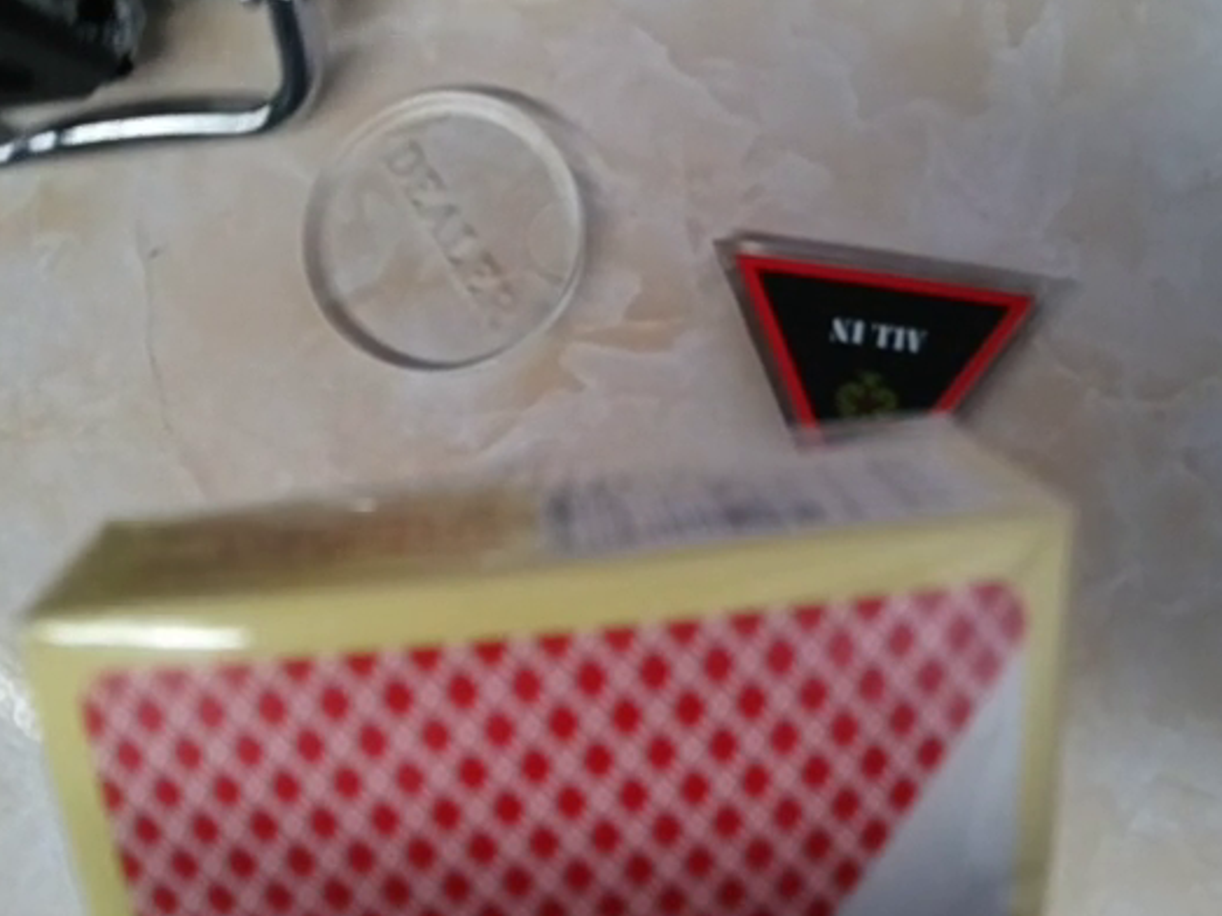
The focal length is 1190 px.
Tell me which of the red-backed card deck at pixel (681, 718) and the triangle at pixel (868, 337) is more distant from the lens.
triangle

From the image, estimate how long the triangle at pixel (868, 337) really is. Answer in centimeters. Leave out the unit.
5

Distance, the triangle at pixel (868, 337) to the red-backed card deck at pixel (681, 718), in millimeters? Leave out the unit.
174

